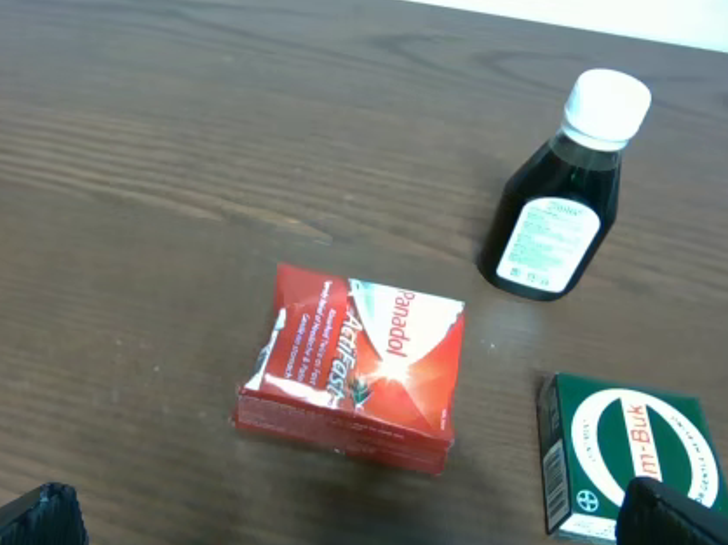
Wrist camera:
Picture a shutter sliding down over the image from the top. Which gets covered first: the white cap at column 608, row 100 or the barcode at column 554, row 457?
the white cap
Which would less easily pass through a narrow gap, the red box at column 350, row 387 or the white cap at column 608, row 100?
the red box
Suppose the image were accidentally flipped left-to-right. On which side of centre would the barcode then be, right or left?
left
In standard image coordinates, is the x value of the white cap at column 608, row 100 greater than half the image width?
yes
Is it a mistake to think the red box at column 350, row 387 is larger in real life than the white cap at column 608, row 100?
no
